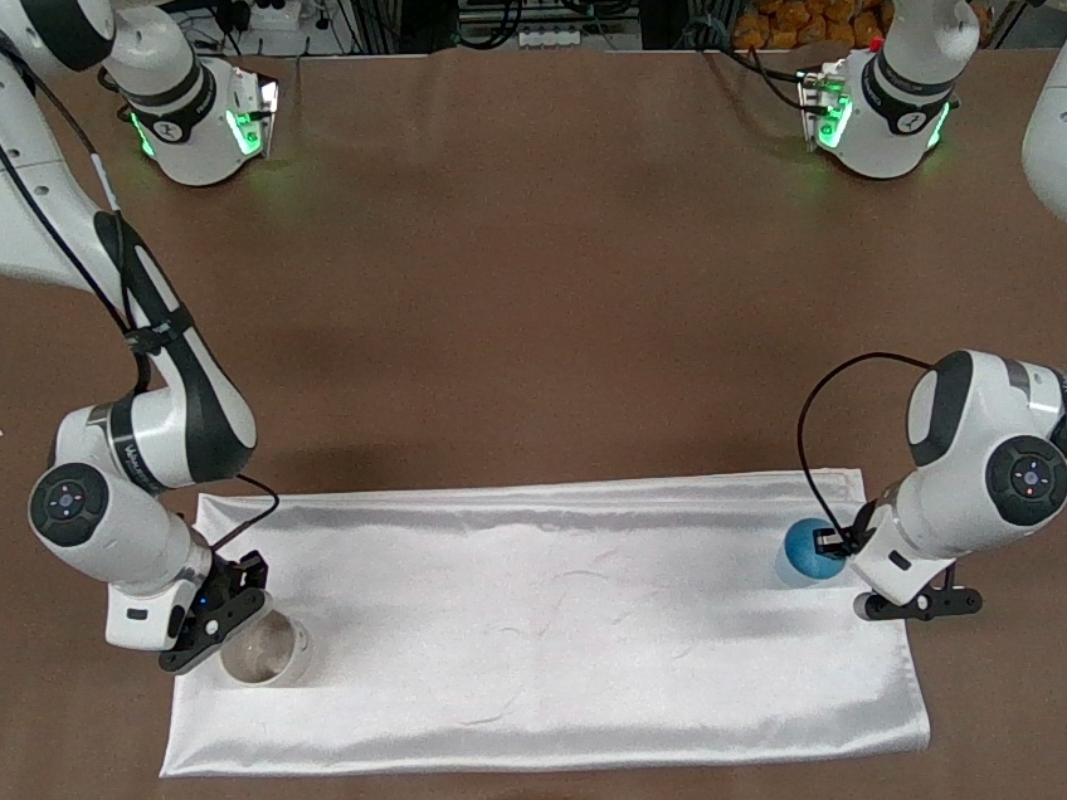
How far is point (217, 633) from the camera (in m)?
0.820
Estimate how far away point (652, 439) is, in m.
1.116
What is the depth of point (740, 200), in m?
1.243
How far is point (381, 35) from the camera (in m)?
2.098
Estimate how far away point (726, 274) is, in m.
1.203
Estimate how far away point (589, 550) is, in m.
1.063
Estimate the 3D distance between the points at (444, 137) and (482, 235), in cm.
18.3
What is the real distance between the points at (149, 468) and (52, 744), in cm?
48.8
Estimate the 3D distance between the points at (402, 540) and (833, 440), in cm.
58.8
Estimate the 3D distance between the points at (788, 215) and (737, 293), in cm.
15.6
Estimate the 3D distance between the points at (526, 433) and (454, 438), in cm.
9.8
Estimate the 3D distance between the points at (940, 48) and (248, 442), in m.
0.955
